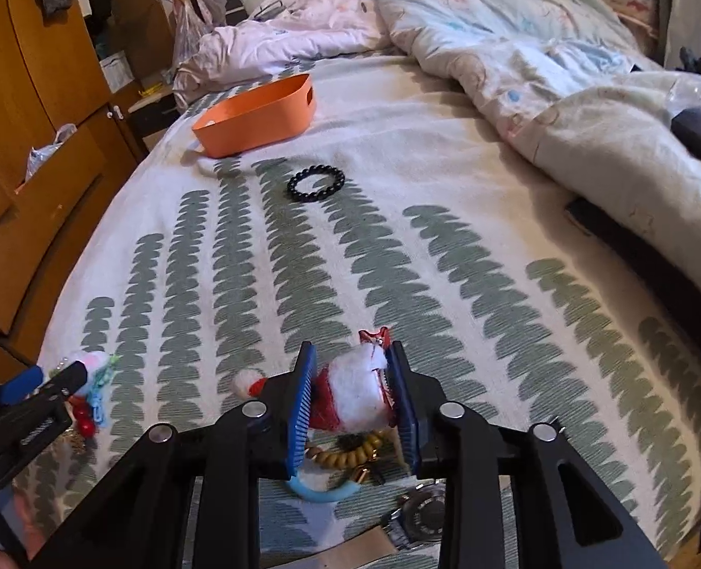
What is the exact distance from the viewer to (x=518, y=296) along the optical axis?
207 mm

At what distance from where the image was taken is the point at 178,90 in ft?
2.61

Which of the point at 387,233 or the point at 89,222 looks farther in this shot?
the point at 89,222

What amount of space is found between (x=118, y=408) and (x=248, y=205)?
268 mm

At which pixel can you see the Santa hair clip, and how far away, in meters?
(353,394), 0.099 meters

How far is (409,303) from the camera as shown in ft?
0.70

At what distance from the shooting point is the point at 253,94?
0.48 m

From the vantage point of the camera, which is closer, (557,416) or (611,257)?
(557,416)

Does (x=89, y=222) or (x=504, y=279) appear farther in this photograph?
(x=89, y=222)

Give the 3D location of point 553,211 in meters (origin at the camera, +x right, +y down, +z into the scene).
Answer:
(0.209, -0.073, 0.270)

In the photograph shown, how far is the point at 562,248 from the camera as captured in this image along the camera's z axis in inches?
9.45

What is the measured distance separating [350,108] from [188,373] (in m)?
0.46

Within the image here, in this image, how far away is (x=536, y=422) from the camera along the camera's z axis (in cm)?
15.2

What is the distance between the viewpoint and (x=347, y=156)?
356 millimetres

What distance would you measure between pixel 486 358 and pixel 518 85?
383mm

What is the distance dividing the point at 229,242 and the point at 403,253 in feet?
0.60

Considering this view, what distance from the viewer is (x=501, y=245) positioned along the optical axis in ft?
0.79

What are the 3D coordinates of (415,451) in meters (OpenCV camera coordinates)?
(0.016, 0.041, 0.069)
